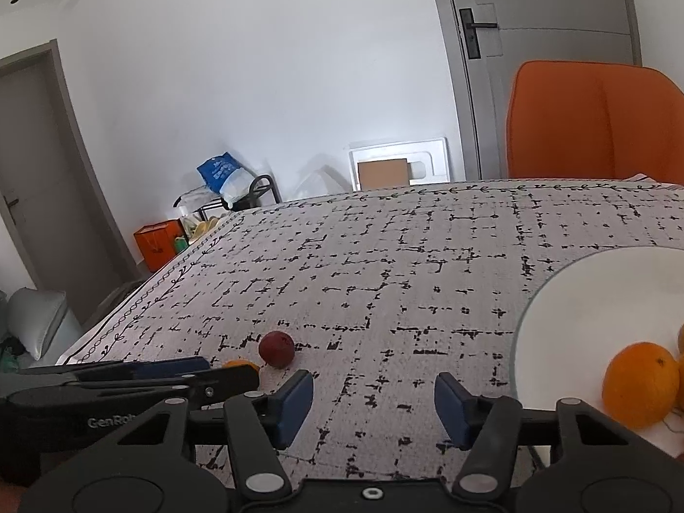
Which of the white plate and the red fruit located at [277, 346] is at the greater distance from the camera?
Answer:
The red fruit
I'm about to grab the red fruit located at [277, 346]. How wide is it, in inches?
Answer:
1.0 inches
